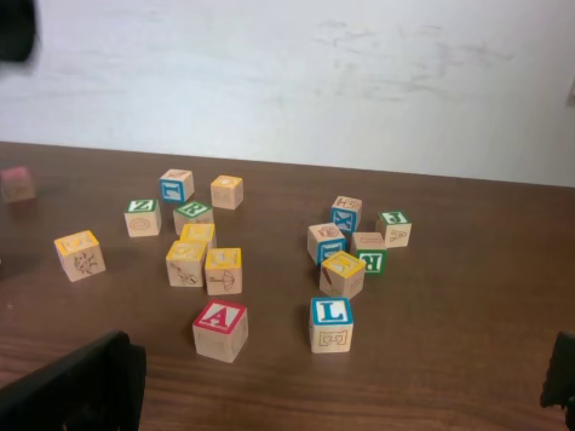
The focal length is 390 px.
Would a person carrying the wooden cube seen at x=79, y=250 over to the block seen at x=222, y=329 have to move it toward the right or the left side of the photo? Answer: Right
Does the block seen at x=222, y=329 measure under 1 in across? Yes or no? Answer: No
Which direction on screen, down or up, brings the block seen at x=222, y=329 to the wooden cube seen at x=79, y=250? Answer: Up
